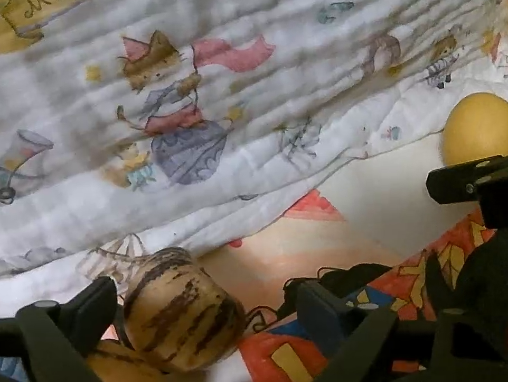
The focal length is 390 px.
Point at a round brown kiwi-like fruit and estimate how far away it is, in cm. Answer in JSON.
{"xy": [184, 323], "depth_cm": 13.7}
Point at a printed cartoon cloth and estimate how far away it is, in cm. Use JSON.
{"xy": [64, 53], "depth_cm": 14.1}
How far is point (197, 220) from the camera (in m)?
0.201
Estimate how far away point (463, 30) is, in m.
0.236
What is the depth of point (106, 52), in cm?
14.9
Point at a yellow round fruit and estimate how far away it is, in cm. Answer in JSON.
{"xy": [483, 127], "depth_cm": 17.9}
